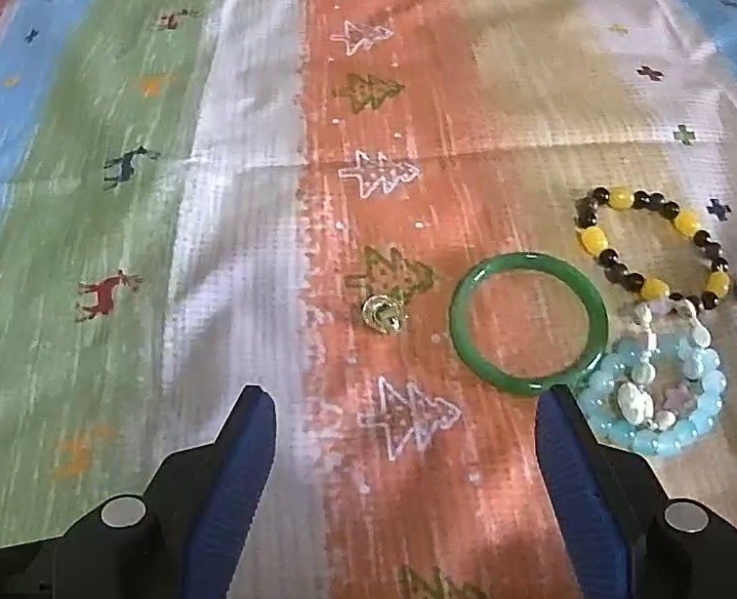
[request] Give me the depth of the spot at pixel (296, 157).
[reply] That's 12.7 in.
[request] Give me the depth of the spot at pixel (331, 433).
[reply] That's 9.4 in.
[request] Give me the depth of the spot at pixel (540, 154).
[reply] That's 12.5 in.
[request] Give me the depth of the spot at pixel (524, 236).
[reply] That's 11.5 in.
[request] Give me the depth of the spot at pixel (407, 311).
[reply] That's 10.7 in.
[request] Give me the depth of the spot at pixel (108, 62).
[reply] That's 14.7 in.
